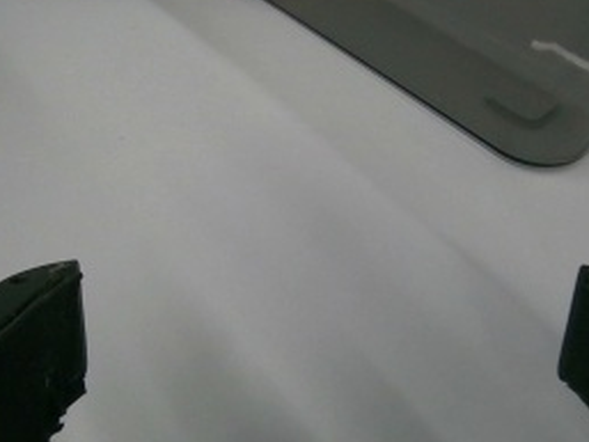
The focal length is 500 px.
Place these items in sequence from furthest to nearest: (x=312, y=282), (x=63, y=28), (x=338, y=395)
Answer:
(x=63, y=28) → (x=312, y=282) → (x=338, y=395)

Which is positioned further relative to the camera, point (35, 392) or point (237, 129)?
point (237, 129)

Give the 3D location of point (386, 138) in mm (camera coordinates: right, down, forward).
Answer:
(34, -31, 189)

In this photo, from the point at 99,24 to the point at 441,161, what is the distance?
6.94 inches

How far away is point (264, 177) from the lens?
0.180 metres

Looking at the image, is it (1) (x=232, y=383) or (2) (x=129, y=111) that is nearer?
(1) (x=232, y=383)

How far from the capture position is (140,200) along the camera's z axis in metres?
0.176

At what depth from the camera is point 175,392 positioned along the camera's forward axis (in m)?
0.135

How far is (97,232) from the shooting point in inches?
6.64

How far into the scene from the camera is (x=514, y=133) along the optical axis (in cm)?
18.7

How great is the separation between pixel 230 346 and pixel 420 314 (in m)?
0.056

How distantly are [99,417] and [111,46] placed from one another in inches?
6.72

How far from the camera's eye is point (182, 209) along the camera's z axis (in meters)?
0.173

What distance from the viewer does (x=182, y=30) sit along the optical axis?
0.235 metres

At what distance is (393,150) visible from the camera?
18.5 centimetres

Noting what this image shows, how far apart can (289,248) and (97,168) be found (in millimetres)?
82

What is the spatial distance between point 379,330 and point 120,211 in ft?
0.320

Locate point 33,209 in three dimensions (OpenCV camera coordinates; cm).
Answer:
(-9.5, -0.4, 17.6)

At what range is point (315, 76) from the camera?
0.211 meters

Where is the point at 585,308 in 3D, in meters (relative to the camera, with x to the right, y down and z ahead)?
(0.043, 0.013, 0.076)

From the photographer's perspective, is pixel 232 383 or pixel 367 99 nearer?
pixel 232 383

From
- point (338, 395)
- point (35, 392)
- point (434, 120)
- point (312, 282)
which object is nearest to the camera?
point (35, 392)

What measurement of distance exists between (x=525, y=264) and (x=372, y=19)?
136 mm
